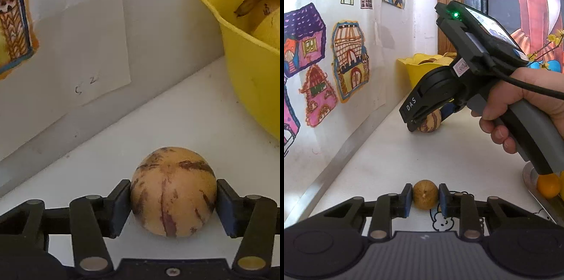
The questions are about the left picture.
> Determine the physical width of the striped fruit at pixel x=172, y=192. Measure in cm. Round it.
I'd estimate 4cm.
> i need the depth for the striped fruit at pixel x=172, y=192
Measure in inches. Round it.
5in, roughly.
